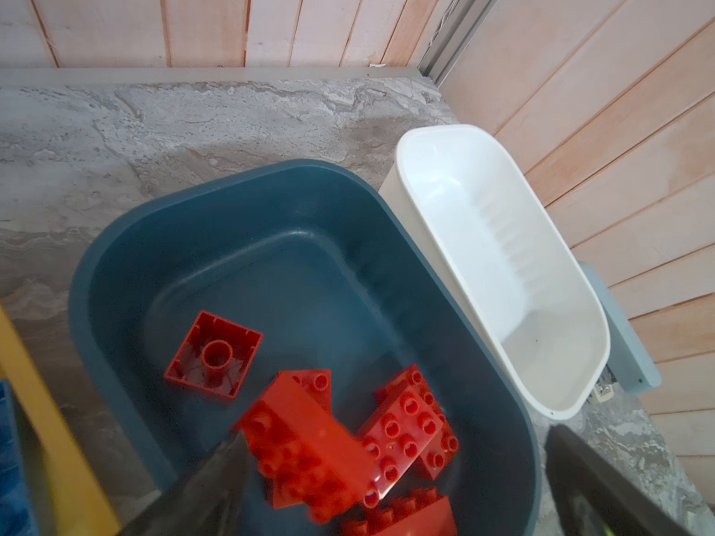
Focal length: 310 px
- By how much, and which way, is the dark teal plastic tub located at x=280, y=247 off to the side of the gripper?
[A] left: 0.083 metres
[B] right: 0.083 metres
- A
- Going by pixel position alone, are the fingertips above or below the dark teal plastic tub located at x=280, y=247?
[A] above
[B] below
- B
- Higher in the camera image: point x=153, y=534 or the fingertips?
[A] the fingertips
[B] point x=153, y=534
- A
